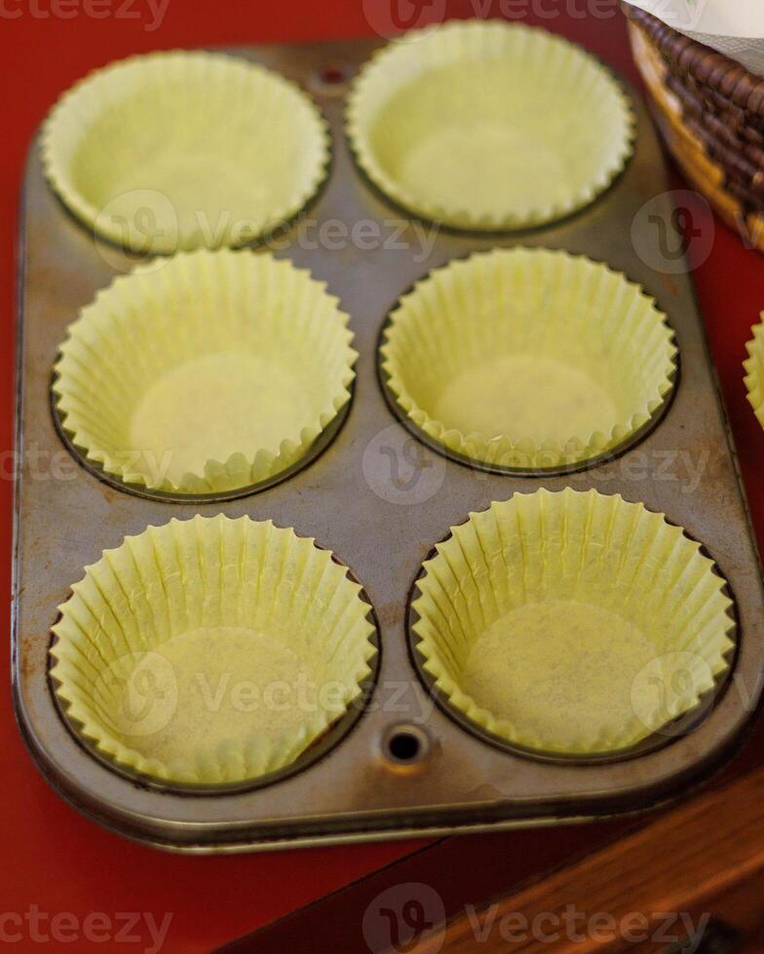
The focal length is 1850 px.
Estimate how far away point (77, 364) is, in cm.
42.7
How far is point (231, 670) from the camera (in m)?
0.401
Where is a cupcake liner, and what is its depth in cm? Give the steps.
Location: (211, 649)
Edges: (54, 678), (369, 623)
Size in pixels = √((369 − 54)² + (678 − 623)²) = 320 px
True size ≈ 6.9 cm
Depth = focal length × true size ÷ size in pixels = 1850 × 6.9 ÷ 320 = 39.9 cm
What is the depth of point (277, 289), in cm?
44.1
